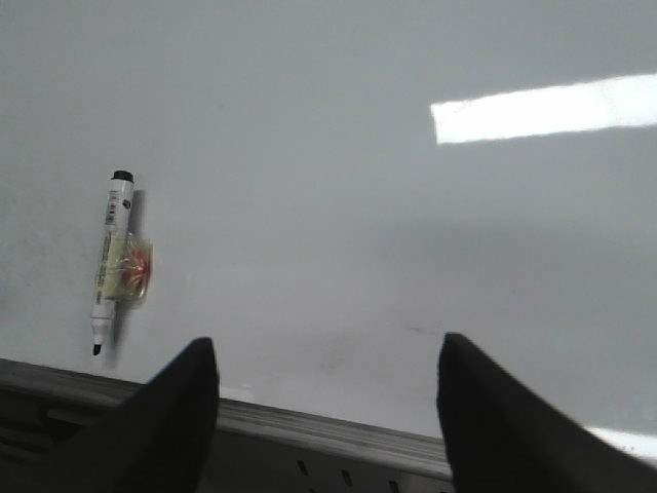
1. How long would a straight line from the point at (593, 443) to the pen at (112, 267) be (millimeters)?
approx. 346 mm
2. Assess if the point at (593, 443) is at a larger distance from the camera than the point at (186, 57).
no
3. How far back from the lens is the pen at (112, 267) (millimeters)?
approx. 359 mm
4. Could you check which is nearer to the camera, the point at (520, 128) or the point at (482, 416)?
the point at (482, 416)
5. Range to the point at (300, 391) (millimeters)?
approx. 321 mm
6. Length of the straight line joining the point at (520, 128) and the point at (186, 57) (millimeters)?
approx. 262 mm
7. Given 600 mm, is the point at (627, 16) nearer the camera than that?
yes
